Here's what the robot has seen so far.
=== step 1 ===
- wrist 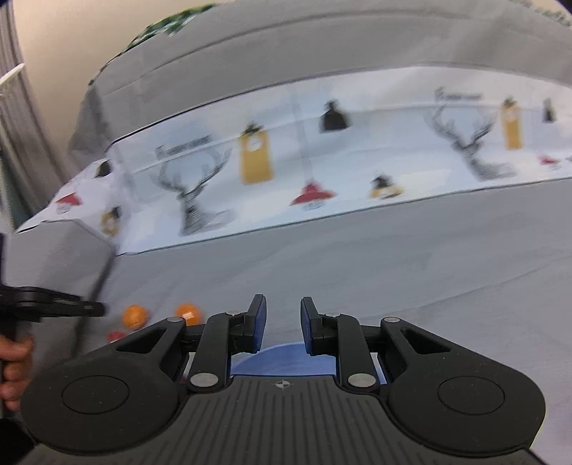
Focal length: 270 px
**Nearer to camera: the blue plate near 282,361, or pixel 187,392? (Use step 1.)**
pixel 187,392

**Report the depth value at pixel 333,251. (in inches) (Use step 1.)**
around 14.9 inches

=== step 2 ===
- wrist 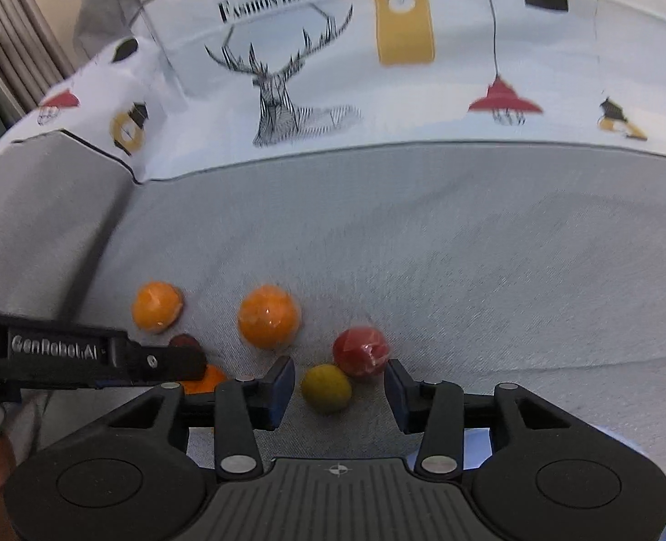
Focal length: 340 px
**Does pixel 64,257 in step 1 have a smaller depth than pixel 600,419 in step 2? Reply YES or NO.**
NO

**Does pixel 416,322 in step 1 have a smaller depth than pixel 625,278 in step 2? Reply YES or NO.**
NO

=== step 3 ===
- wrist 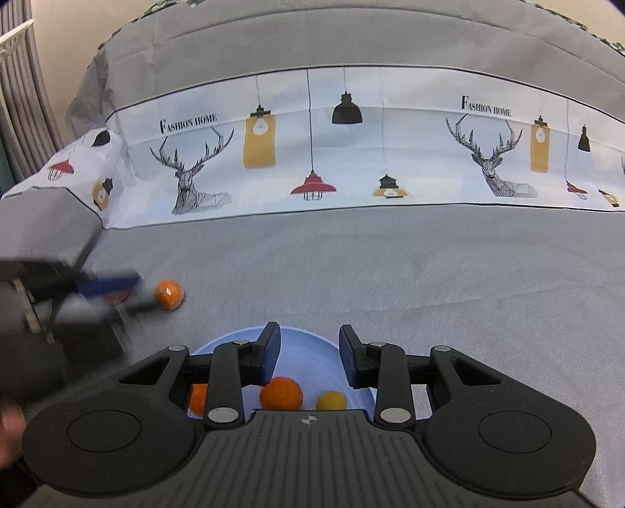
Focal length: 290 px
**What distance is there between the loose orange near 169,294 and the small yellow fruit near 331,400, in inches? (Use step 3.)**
around 9.2 inches

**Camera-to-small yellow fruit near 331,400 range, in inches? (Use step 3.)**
around 8.9 inches

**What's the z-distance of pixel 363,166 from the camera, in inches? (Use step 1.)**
around 19.4 inches

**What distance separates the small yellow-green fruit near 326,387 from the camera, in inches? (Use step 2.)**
around 6.7 inches

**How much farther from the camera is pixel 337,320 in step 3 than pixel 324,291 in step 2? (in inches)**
3.6 inches

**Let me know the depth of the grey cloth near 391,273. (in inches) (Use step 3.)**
around 13.9 inches

